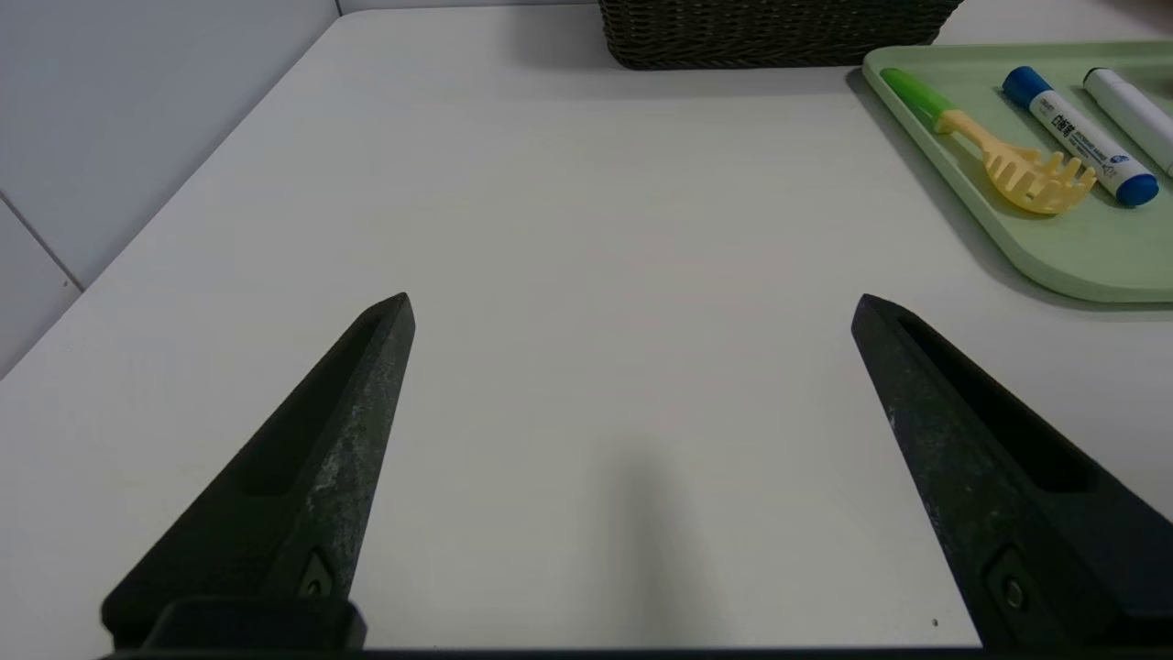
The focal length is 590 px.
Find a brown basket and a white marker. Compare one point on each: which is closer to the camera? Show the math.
Brown basket: at (665, 33), depth ≈ 41.0 cm
White marker: at (1125, 104), depth ≈ 34.6 cm
Compare the depths: 34.6 < 41.0
Answer: white marker
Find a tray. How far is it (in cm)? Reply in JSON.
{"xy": [1093, 253], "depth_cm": 27.5}
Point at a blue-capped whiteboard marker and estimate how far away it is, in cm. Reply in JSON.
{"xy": [1130, 181], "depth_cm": 29.0}
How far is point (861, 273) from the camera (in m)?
0.275
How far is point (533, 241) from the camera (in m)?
0.302
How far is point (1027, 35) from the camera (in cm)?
46.9
